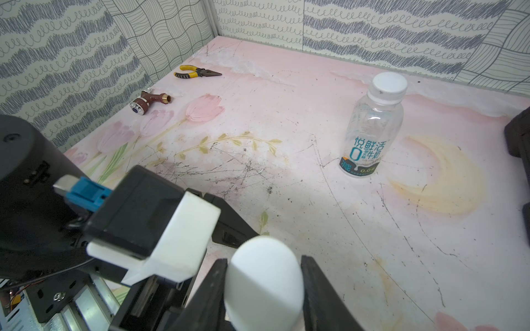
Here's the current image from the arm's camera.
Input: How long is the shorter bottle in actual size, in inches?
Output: 6.2 inches
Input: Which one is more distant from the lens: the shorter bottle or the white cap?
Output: the shorter bottle
